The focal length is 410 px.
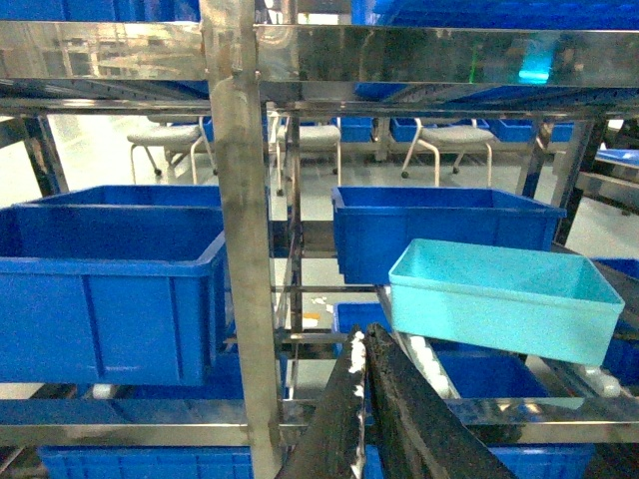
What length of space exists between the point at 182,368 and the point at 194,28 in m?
0.394

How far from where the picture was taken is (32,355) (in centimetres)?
49.4

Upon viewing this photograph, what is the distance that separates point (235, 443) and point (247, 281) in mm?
232

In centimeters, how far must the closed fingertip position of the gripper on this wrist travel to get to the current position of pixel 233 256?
28.0

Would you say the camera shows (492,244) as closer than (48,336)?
No

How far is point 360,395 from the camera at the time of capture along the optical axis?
75 mm

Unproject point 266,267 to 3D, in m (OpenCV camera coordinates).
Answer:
(-0.058, 0.018, 0.368)

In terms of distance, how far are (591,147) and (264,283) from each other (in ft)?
3.318

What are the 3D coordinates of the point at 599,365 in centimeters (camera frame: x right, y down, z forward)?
(38.7, 17.0, 57.8)

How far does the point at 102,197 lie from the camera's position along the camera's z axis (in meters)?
1.116

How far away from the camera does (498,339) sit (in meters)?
0.617

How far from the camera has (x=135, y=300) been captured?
47.2 cm

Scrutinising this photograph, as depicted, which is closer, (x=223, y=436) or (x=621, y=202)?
(x=223, y=436)

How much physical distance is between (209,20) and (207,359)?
0.398 metres

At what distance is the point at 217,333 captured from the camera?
0.551 metres

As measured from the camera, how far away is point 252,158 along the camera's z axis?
0.326 metres

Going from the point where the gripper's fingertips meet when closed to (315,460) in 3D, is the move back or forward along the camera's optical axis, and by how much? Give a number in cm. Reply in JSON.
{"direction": "back", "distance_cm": 3.9}

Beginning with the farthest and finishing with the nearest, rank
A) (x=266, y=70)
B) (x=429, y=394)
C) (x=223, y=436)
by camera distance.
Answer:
(x=223, y=436) → (x=266, y=70) → (x=429, y=394)

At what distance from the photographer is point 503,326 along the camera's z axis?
0.607 meters

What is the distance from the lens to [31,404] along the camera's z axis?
0.490 meters

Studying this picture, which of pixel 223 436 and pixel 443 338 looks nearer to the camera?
pixel 223 436

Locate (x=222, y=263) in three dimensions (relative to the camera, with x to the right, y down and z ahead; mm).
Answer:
(-148, 22, 558)

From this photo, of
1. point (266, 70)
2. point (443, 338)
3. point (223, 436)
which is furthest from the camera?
point (443, 338)

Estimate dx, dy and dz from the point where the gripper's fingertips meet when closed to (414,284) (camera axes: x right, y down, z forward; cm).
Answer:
(12.4, 3.5, 53.3)

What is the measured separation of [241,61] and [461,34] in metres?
0.158

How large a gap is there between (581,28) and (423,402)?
0.360 metres

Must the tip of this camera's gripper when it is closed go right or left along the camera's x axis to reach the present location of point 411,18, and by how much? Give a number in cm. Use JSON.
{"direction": "right", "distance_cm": 5.2}
